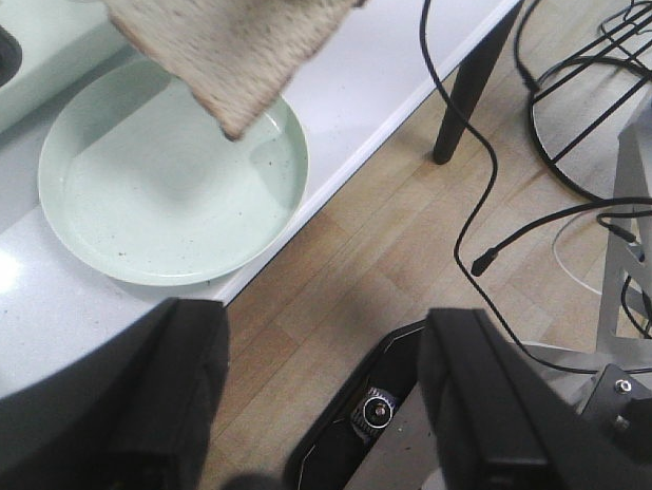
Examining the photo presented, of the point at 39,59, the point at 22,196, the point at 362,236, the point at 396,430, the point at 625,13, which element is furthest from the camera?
the point at 625,13

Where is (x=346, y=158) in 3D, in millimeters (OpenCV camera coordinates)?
(16, -66, 397)

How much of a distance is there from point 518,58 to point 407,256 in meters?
0.67

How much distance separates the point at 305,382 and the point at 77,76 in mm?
816

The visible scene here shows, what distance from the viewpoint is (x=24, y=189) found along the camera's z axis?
1.208ft

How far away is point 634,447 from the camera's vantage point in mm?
336

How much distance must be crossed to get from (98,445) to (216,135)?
33.8 centimetres

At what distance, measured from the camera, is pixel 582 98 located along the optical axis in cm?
135.1

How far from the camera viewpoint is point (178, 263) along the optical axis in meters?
0.35

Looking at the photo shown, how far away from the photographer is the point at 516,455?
74mm

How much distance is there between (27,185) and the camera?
0.37 metres

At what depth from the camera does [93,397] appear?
7.5 cm

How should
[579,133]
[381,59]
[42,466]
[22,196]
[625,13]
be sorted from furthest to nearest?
[625,13] → [579,133] → [381,59] → [22,196] → [42,466]

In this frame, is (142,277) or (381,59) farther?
(381,59)

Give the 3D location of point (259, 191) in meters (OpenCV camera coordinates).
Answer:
(-0.049, -0.039, 0.376)

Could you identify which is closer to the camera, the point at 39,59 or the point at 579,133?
the point at 39,59

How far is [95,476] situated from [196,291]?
278mm

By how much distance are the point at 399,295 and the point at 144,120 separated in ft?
2.73

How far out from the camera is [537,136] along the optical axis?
1.28 meters

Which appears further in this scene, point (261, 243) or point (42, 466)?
point (261, 243)

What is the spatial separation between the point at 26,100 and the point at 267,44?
0.20 metres

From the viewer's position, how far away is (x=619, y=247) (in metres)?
0.48

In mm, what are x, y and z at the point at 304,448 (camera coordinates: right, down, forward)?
(-40, 379, 993)
